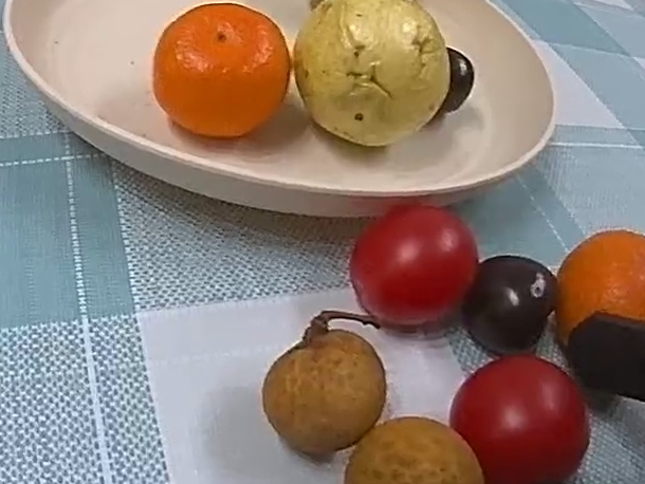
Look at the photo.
Which of the orange at [223, 60] or the small tan round fruit at [411, 476] sits with a smaller gap to the image's lower border?
the small tan round fruit

Would the small tan round fruit at [411, 476] lead if the small tan round fruit at [411, 476] and the orange at [223, 60] got reeled in toward the camera together?
yes

If pixels are streamed from the bottom row upward, does the orange at [223, 60] arrive before the small tan round fruit at [411, 476]?
no

To separate the orange at [223, 60] from the small tan round fruit at [411, 476] by inserting the gripper between them, on which side of the small tan round fruit at [411, 476] does it enter in the image, right or left?
left

Which would a vertical shutter slit moving right-to-left across the frame expose first, the orange at [223, 60] or the small tan round fruit at [411, 476]?
the small tan round fruit

